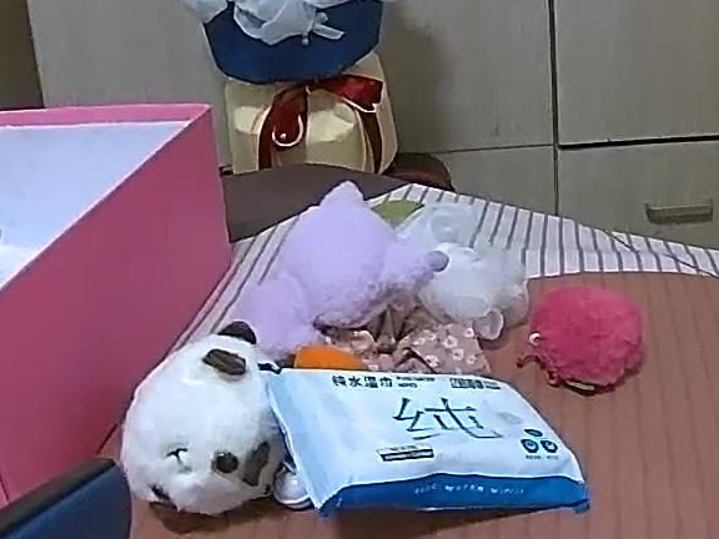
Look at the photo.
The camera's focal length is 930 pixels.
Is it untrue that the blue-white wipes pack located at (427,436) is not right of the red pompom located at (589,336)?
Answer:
no
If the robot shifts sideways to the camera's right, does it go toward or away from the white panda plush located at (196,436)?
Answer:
away from
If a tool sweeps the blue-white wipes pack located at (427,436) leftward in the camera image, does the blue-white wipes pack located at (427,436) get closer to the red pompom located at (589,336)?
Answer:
no
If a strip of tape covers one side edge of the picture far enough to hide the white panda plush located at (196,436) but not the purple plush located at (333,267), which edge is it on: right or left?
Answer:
left
